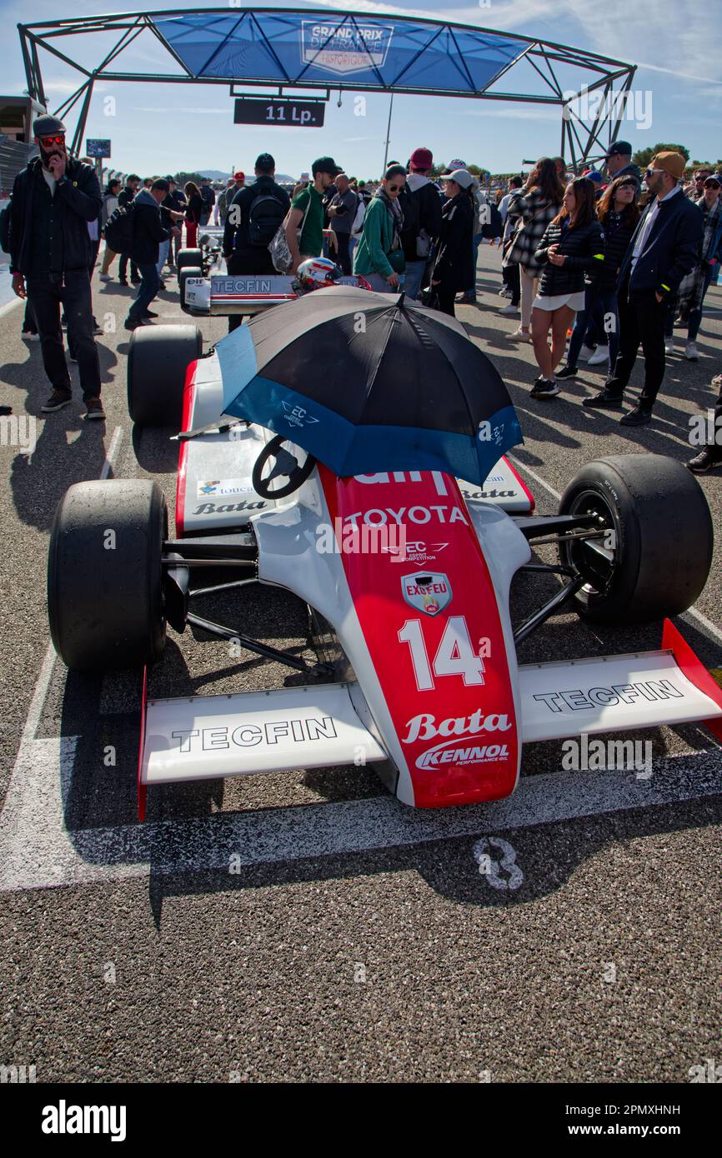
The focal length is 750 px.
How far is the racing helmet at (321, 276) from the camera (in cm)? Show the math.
Edge pixels: (295, 286), (341, 273)
Actual size ~ 30.5 cm
Size in the image = sqrt((341 - 295)**2 + (286 - 273)**2) = 48 px
Depth = focal length * actual size / size in the image = 750 * 30.5 / 48 = 476.6 cm
